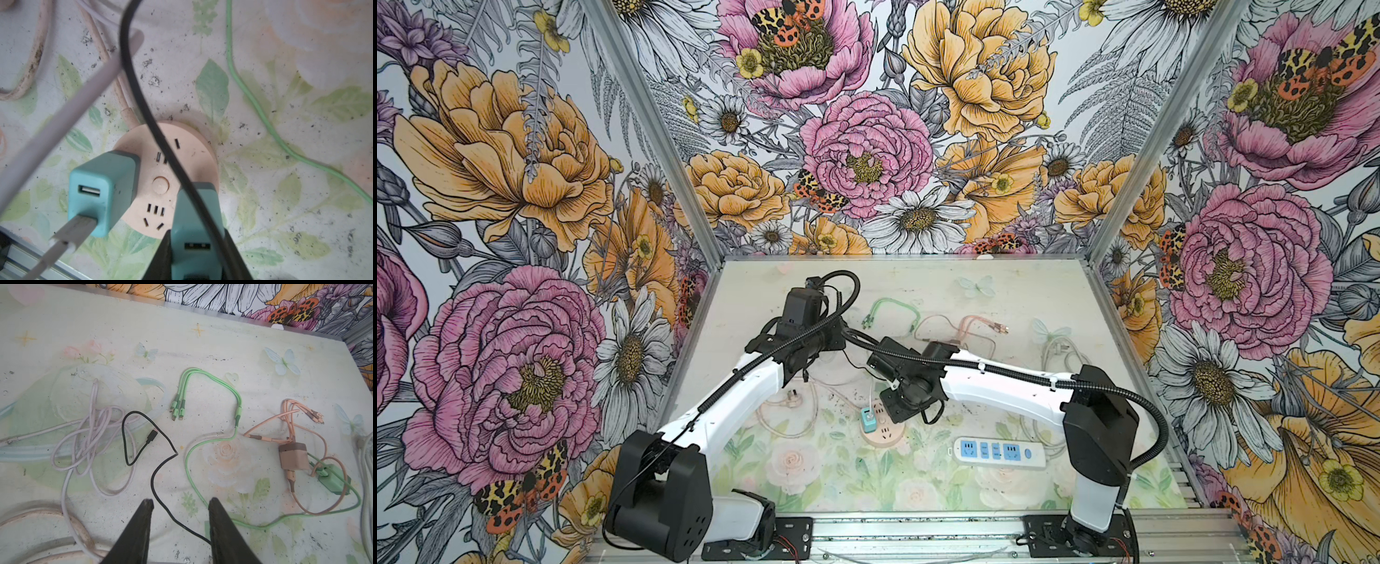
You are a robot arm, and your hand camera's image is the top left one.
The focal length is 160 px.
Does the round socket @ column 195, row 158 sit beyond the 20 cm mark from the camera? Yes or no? No
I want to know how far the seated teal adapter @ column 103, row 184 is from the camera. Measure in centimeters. Around 10 cm
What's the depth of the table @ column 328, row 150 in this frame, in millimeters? Around 136 mm
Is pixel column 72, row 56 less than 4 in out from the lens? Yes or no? No
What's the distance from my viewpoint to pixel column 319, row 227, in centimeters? Around 15 cm
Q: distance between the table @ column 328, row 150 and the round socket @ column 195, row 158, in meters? Around 0.12 m
